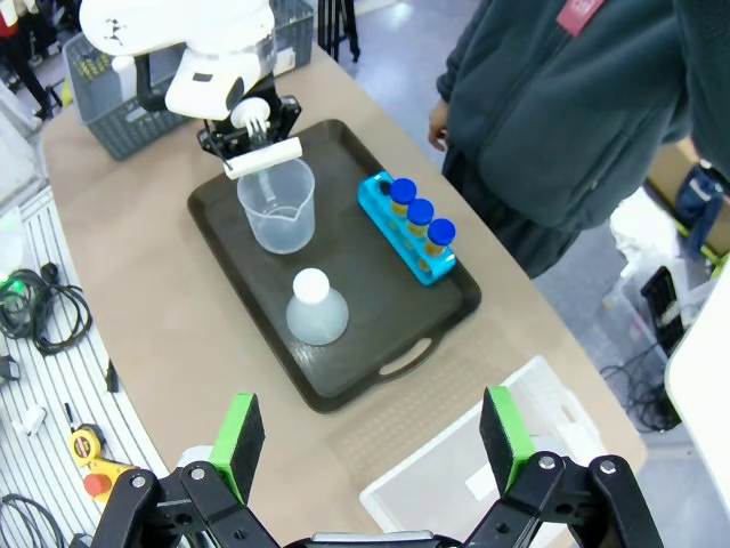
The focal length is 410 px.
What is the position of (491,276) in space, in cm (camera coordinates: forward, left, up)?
(60.9, -19.0, 0.7)

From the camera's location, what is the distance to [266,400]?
1.735 ft

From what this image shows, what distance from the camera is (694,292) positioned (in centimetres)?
138.6

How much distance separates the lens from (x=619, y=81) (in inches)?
15.22

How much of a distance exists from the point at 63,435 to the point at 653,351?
6.760ft

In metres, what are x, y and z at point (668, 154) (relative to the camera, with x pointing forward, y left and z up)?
(1.615, -1.526, 0.637)

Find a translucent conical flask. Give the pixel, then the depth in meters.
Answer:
(317, 307), 0.462 meters

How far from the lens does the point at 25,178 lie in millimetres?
1341

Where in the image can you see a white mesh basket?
[456,481]

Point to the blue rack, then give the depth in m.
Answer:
(388, 217), 0.568 m

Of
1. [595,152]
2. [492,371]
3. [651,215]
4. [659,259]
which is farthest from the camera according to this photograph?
[651,215]

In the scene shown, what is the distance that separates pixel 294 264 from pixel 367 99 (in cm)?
34.5

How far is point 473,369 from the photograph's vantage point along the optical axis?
0.562 m

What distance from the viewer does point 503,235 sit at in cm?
74.7

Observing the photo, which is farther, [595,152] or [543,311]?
[543,311]

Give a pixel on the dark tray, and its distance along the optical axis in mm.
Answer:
[341, 376], 544 mm

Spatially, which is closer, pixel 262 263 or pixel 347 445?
pixel 347 445

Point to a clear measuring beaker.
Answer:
(281, 206)

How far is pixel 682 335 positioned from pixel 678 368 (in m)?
1.184

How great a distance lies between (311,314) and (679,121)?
21.16 inches

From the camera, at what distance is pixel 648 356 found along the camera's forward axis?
1.503 metres

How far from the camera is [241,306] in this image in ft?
1.867
